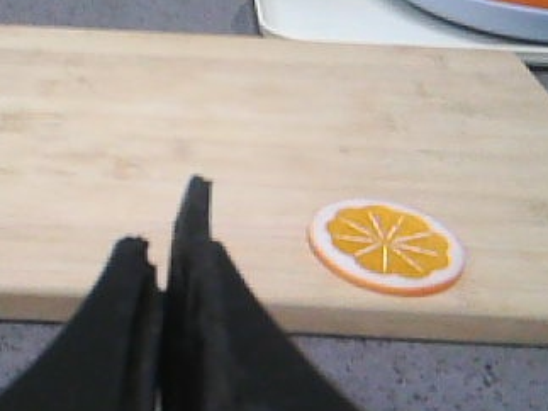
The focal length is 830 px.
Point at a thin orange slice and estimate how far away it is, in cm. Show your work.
Pixel: (389, 248)
Edge pixels: (312, 222), (460, 272)
Size in the image = sqrt((460 - 312)**2 + (272 - 222)**2) = 156 px
Real size ~ 5.7 cm
Depth = focal length * real size / size in the image = 830 * 5.7 / 156 = 30.3 cm
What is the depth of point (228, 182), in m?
0.36
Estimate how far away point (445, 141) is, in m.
0.40
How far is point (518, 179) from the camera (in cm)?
37.6
